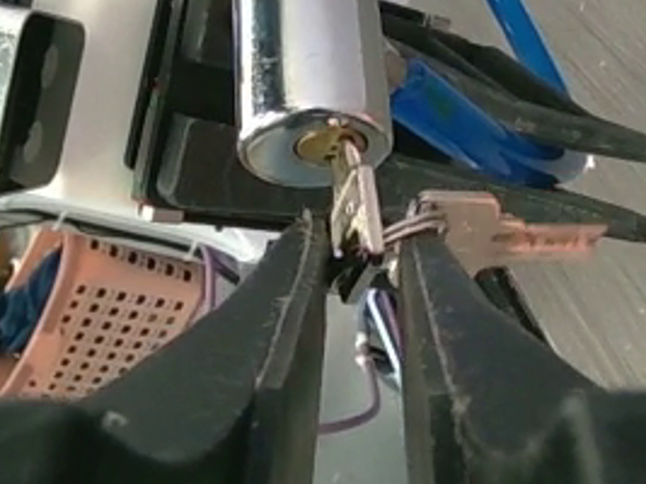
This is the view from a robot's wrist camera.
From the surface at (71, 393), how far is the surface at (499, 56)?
~0.982 m

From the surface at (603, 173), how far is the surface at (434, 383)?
~0.559 m

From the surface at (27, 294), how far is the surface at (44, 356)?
~0.081 m

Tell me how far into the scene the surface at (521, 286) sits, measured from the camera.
~0.662 m

